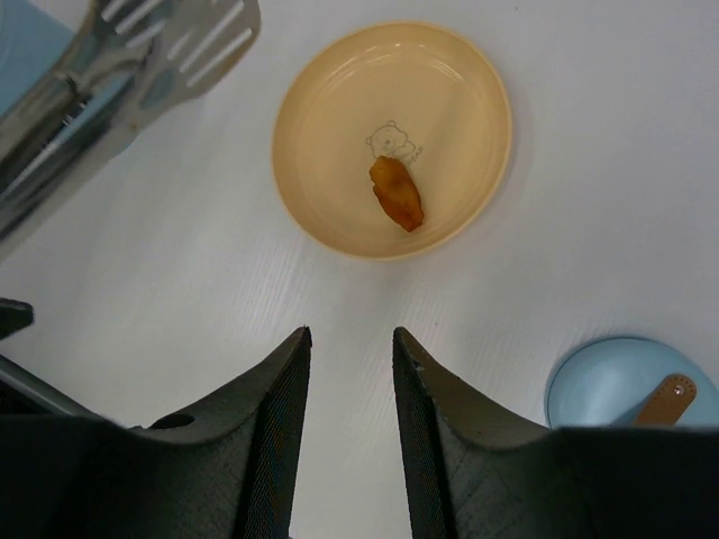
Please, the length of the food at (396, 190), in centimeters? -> I make the food at (396, 190) about 6.5 centimeters.
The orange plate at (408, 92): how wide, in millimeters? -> Somewhere near 197 millimeters.
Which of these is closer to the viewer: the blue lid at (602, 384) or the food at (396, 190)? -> The blue lid is in front.
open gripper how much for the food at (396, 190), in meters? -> Somewhere near 0.031 meters.
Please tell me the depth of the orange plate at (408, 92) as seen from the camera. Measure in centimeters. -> Estimated at 37.1 centimeters.
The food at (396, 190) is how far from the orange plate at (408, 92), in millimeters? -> It's about 89 millimeters.
